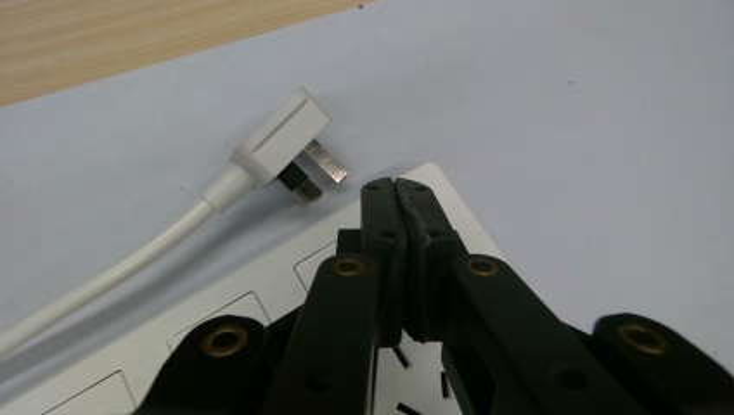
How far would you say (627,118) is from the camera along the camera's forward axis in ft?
0.586

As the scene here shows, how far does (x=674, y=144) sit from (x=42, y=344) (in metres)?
0.275

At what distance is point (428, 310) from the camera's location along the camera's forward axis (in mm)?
81

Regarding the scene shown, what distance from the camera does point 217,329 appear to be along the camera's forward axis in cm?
6.1

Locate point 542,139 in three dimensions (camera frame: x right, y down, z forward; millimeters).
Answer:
(81, -32, 173)

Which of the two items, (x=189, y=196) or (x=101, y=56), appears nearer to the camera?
(x=189, y=196)

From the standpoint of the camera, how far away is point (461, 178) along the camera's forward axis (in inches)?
6.47

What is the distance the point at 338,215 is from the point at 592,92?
14.4cm

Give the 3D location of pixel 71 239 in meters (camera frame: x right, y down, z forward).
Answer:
(-0.116, 0.012, 0.146)

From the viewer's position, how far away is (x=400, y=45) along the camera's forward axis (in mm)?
185

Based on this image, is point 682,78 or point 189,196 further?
point 682,78

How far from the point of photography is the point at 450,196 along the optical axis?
13.5cm

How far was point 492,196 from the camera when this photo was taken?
16.2 centimetres

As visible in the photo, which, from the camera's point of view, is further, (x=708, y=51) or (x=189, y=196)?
(x=708, y=51)

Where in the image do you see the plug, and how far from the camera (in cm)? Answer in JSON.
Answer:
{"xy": [289, 147], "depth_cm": 13.0}

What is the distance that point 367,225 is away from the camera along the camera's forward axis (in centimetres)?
8.5

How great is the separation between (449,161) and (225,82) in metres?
0.109

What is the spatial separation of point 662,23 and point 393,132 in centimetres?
16.1
